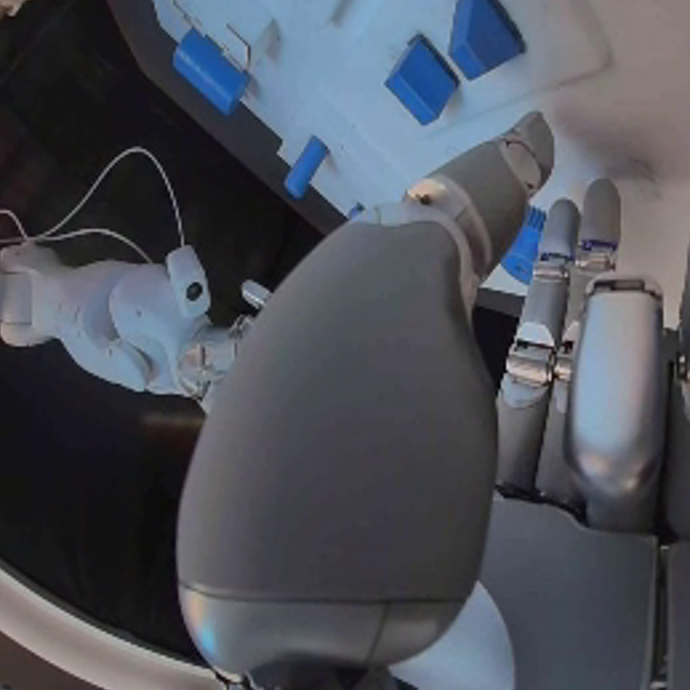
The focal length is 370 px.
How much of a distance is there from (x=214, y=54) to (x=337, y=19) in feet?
0.501

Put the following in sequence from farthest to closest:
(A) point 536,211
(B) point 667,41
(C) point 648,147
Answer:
(A) point 536,211, (C) point 648,147, (B) point 667,41

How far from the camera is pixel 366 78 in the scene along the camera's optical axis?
6.13 inches

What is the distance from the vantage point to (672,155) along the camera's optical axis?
0.079 metres

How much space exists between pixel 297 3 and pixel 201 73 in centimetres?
14.5

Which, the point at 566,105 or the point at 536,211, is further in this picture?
the point at 536,211

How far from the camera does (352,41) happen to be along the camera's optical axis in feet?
0.495

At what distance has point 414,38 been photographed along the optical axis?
112 millimetres

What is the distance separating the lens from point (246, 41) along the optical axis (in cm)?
17.7

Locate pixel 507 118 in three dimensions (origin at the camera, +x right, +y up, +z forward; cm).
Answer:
(6.3, 7.4, 12.4)

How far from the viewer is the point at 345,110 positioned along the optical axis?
215 millimetres

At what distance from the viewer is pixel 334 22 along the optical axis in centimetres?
14.7

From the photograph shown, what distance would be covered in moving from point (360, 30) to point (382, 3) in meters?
0.023

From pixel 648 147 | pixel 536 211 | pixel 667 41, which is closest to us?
pixel 667 41

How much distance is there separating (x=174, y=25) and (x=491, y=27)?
32.5 centimetres

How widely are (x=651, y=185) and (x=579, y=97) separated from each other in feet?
0.141

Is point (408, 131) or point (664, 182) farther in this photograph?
point (408, 131)

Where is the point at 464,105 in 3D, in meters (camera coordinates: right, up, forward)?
(0.044, 0.077, 0.125)

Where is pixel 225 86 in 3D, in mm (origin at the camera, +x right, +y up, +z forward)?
(-103, 154, 254)

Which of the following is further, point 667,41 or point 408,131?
point 408,131

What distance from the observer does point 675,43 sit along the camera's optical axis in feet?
0.172

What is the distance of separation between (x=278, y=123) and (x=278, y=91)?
0.062 meters

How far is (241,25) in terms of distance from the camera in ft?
0.568
